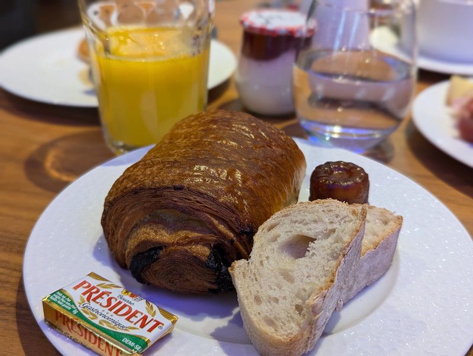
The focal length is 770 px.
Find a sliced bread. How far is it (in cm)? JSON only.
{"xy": [374, 249], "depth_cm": 36.4}
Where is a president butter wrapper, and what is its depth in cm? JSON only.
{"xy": [106, 317], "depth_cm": 32.9}
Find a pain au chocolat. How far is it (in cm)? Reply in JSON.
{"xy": [201, 199], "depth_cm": 35.4}
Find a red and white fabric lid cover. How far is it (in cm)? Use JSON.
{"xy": [277, 23], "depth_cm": 53.3}
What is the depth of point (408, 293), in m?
0.363
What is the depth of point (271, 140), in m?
0.408
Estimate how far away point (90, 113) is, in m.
0.572
